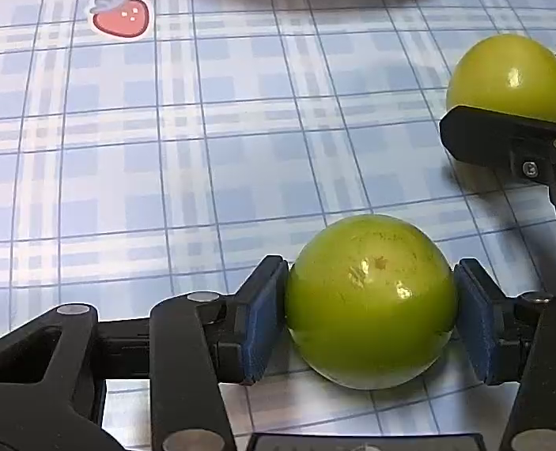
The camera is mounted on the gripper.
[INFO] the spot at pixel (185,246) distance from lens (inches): 7.1
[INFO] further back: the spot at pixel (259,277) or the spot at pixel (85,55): spot at pixel (85,55)
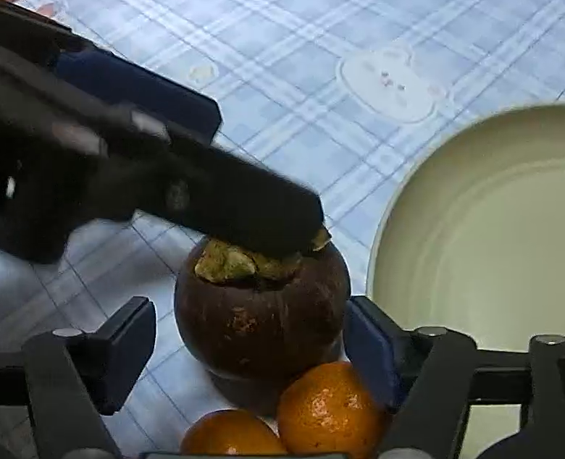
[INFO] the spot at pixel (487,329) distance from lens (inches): 7.6
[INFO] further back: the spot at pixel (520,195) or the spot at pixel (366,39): spot at pixel (366,39)
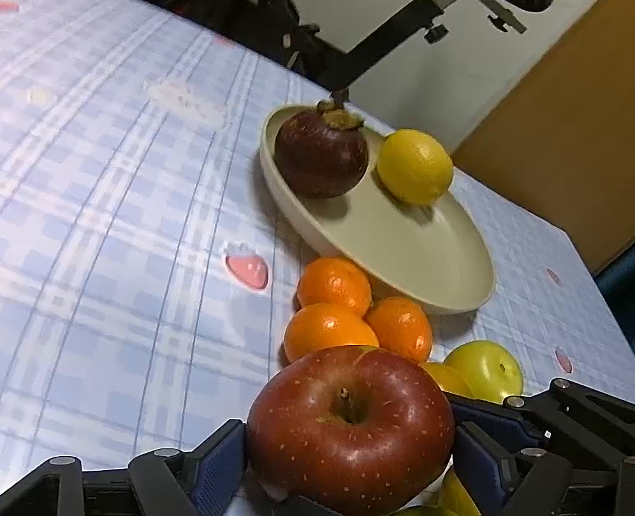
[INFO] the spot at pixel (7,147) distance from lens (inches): 6.9
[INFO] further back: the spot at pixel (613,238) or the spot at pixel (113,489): spot at pixel (613,238)
